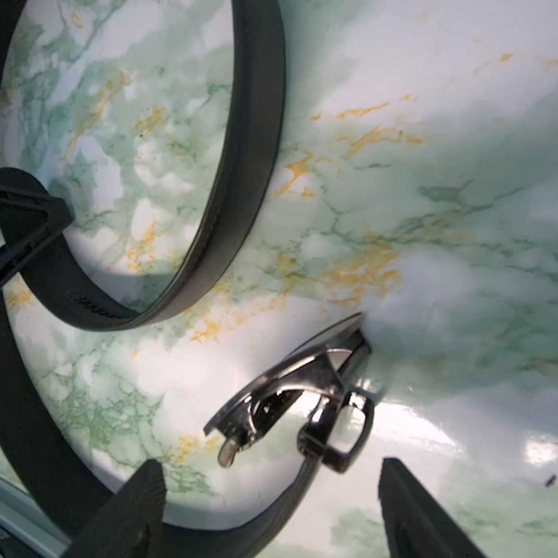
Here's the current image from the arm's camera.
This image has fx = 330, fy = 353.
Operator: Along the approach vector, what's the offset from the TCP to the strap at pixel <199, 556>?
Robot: 3.2 centimeters
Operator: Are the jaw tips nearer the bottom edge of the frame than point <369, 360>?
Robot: yep
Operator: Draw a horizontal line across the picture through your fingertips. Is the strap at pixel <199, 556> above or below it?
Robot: below
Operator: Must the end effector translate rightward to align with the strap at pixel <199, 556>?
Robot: nope
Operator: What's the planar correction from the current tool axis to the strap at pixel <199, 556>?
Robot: 3.2 centimeters left, 10.2 centimeters down
